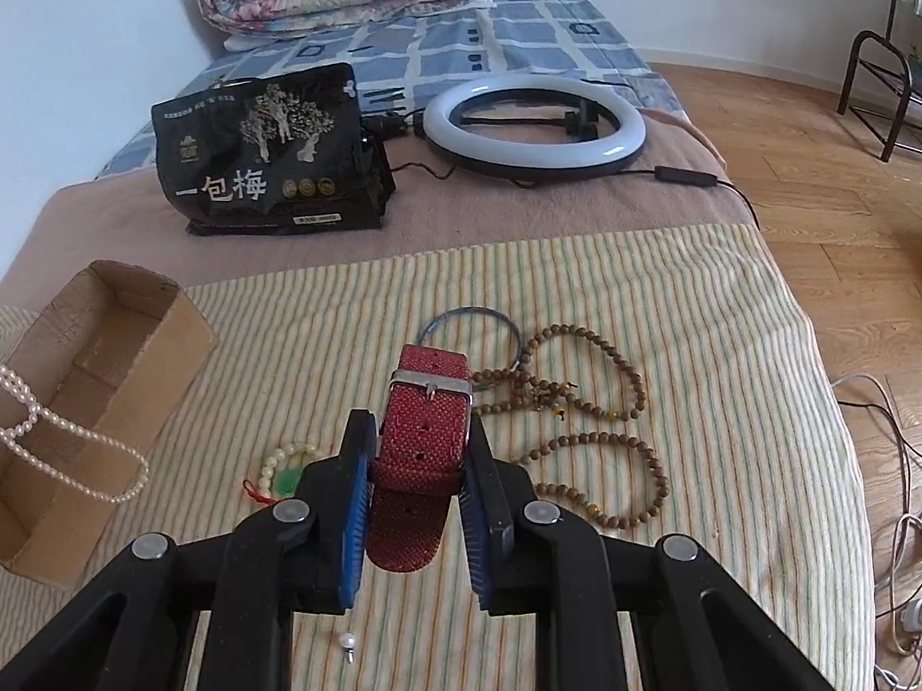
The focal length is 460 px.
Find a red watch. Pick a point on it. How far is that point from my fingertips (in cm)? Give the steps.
Where the fingertips would meet: at (411, 429), depth ≈ 12.9 cm
Red watch: at (426, 419), depth ≈ 10.3 cm
Forward = object depth - fingertip depth = 10.3 - 12.9 = -2.6 cm
Right of the fingertips ≈ 0.3 cm
Down from the fingertips ≈ -1.0 cm
Straight-line distance = √(forward² + right² + down²) = √((-2.6)² + 0.3² + (-1.0)²) = 2.8 cm
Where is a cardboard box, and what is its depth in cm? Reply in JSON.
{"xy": [112, 355], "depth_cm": 36.3}
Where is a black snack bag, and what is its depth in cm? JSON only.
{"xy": [280, 154], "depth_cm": 39.7}
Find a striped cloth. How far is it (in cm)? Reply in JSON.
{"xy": [744, 426], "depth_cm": 23.5}
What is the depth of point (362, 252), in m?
0.41
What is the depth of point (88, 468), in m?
0.24
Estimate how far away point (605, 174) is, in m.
0.41
